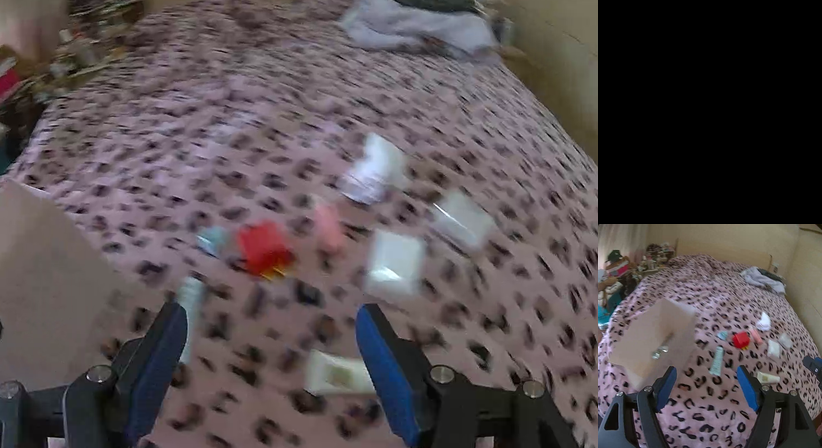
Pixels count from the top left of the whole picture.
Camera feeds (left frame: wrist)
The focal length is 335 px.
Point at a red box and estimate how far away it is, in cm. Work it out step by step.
Pixel: (263, 248)
Edge pixels: (255, 223), (272, 278)
Size in pixels = sqrt((272 - 255)^2 + (278 - 223)^2) = 58 px
Physical size: about 7.0 cm
Depth = focal length * physical size / size in pixels = 335 * 7.0 / 58 = 40.4 cm
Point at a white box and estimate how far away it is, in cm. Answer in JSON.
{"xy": [22, 272], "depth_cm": 24.9}
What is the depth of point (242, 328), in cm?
37.1
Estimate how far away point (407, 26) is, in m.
0.850
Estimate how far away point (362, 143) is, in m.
0.567
